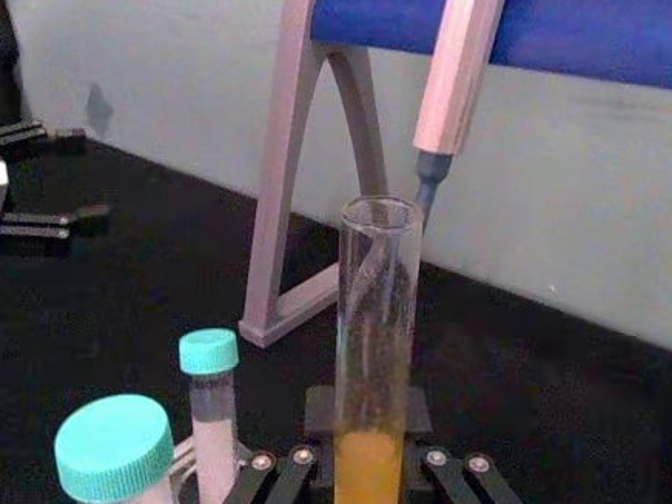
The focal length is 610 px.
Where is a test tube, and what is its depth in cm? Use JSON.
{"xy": [369, 275], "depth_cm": 11.8}
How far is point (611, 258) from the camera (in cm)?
42.7
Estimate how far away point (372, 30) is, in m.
0.342
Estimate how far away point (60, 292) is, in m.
0.485
